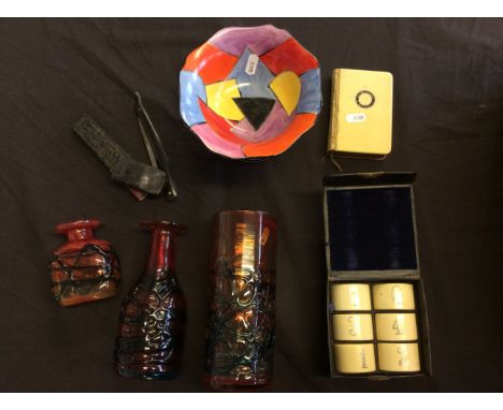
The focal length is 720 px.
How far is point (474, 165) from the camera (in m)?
1.025
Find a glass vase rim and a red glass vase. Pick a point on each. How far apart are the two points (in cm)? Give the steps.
Glass vase rim: at (76, 225), depth: about 95.5 cm
Red glass vase: at (242, 301), depth: about 88.9 cm
Gap in the image plane: about 24.0 cm
Depth gap = 95.5 - 88.9 = 6.6 cm
Straight-line distance = sqrt(gap in the image plane^2 + depth gap^2) = sqrt(24.0^2 + 6.6^2) = 24.9 cm
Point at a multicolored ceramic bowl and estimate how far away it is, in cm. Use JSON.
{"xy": [249, 91], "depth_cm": 103.2}
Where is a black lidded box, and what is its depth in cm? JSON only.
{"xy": [373, 264], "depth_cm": 94.0}
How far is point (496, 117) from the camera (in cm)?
104.2
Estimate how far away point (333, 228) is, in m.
0.957
